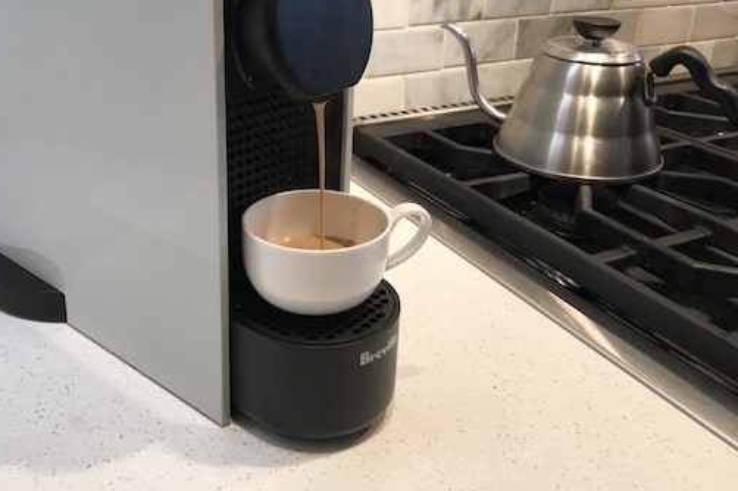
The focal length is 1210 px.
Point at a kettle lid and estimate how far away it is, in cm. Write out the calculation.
Pixel: (593, 44)
Edge pixels: (549, 40), (638, 50)
Apparent size = √((638 − 549)² + (50 − 40)²) = 90 px
True size ≈ 6.7 cm
Depth = focal length × true size ÷ apparent size = 1210 × 6.7 ÷ 90 = 90.1 cm
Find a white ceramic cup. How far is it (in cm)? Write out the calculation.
Pixel: (324, 266)
Edge pixels: (244, 259), (430, 233)
Apparent size = √((430 − 244)² + (259 − 233)²) = 188 px
True size ≈ 9.6 cm
Depth = focal length × true size ÷ apparent size = 1210 × 9.6 ÷ 188 = 61.8 cm
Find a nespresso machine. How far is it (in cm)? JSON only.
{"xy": [165, 137], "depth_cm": 62.3}
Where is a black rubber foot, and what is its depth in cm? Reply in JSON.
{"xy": [19, 290], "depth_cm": 72.8}
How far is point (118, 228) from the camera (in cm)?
66.8
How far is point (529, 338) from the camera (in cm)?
71.4
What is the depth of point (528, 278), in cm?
77.4
